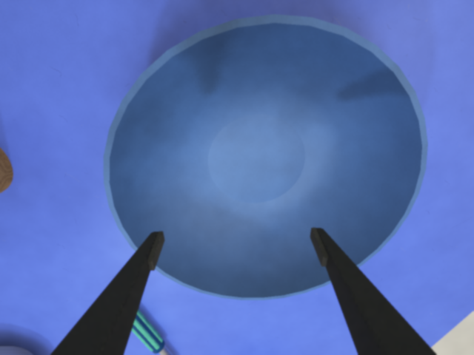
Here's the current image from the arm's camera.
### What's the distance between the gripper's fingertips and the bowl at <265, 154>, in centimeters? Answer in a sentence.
The fingertips are 8 cm from the bowl at <265, 154>.

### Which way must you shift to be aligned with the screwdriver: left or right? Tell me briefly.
Left, that's it.

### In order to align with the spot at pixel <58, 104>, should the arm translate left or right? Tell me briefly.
Left, I think.

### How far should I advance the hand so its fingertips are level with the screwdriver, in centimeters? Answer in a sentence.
It's 6 cm.

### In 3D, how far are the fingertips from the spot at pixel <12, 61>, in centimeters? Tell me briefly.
Roughly 17 cm.

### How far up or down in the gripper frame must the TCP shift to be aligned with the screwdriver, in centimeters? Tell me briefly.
Just 20 cm down.

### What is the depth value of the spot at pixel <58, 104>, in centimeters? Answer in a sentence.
I'd estimate 17 cm.

